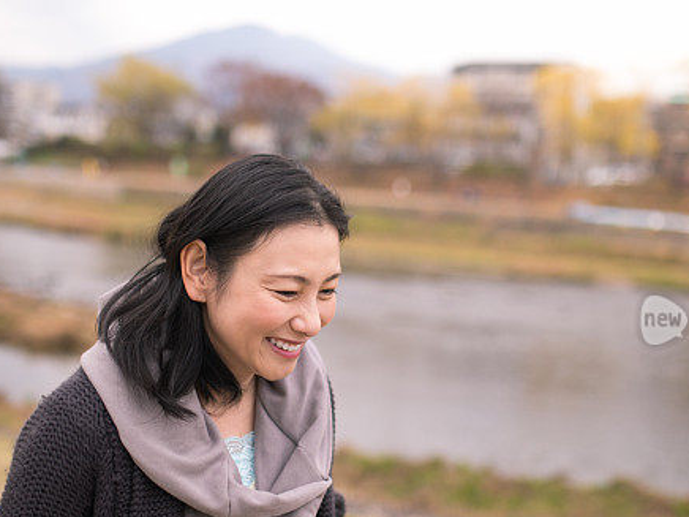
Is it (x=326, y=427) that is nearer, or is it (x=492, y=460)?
(x=326, y=427)

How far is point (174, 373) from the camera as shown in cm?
150

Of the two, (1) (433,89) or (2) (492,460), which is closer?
(2) (492,460)

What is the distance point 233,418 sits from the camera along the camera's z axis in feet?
5.48

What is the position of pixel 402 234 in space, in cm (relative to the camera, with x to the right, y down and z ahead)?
(249, -100, 3645)

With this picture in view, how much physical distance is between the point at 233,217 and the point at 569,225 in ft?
115

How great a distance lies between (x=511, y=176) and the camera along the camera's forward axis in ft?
165

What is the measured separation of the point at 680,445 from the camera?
13495mm

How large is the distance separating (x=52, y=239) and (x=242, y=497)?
32817 mm

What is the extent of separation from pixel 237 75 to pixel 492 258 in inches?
1414

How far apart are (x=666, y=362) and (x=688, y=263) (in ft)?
38.4

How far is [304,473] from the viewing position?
1.63 metres

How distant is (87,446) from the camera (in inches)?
55.3

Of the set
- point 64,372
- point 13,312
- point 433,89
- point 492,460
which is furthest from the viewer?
point 433,89

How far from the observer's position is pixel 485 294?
2735cm

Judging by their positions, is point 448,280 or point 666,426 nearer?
point 666,426

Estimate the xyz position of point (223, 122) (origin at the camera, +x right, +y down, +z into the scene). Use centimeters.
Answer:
(-903, -1010, 6411)

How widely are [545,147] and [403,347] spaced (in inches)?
1403

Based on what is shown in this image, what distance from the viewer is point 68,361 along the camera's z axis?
14749mm

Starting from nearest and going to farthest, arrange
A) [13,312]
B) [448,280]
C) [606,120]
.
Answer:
[13,312] < [448,280] < [606,120]

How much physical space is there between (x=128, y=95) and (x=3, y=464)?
6114 centimetres

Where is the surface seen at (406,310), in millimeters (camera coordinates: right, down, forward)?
(1776, 1491, 23866)

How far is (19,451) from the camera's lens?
1409 millimetres
